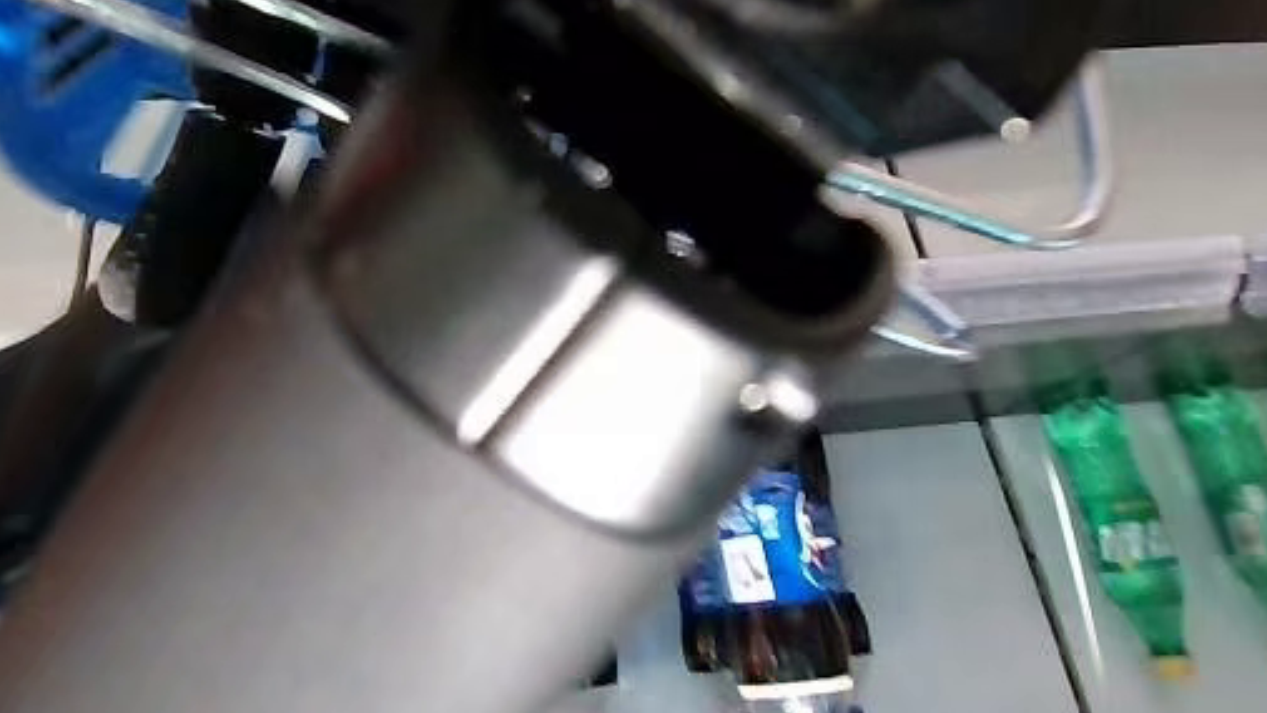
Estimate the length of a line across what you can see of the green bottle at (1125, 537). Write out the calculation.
Real span ≈ 5.7 cm
Opposite edges: (1093, 550), (1161, 524)
Span in the image = √((1161 − 1093)² + (550 − 524)²) = 73 px
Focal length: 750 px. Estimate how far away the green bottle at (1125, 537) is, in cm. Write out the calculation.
Distance = focal length × real span / span in the image = 750 × 5.7 / 73 = 58.6 cm
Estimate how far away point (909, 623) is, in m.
0.618
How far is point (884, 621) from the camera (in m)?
0.618
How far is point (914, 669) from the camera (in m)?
0.606
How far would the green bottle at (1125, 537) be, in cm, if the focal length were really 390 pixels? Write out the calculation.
Distance = focal length × real span / span in the image = 390 × 5.7 / 73 = 30.5 cm
